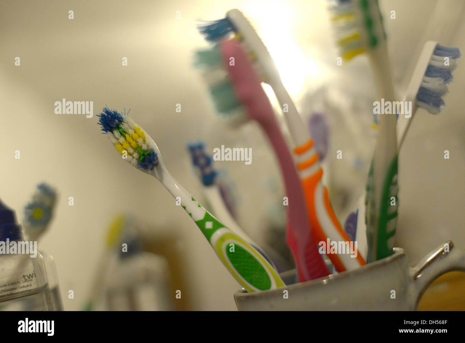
Between the mug rim seen at column 328, row 278 and the toothbrush with blue bristles seen at column 423, row 99, the one closer to the camera is the mug rim.
The range from the camera to the toothbrush seen at column 297, row 134 is 21.1 cm.
The 3D distance between the mug rim seen at column 328, row 278 and point column 289, row 167 comes to 4.8 cm.
The toothbrush handle seen at column 284, row 159 appears at a camera distance of 21.4 cm.
